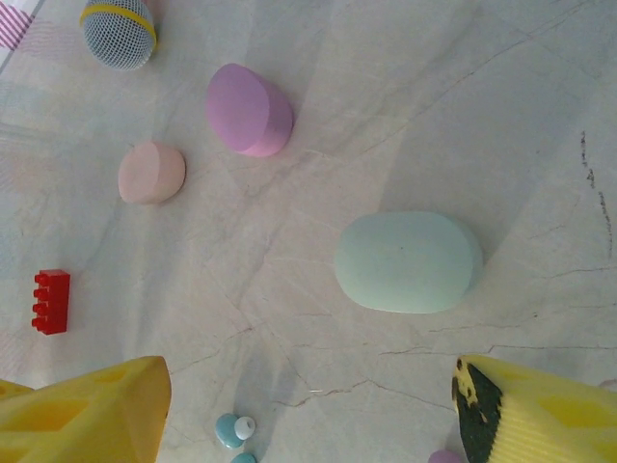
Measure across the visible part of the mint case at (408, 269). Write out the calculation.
Physical size: about 4.0 cm
Edges: (408, 211), (408, 313)
Size in pixels = 313 - 211 = 102 px
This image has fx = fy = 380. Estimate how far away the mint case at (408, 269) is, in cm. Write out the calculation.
Depth = focal length * physical size / size in pixels = 380 * 4.0 / 102 = 14.9 cm
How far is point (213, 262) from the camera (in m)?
0.258
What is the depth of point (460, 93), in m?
0.161
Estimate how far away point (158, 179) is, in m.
0.259
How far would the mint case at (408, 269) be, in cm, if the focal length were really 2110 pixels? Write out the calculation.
Depth = focal length * physical size / size in pixels = 2110 * 4.0 / 102 = 82.7 cm
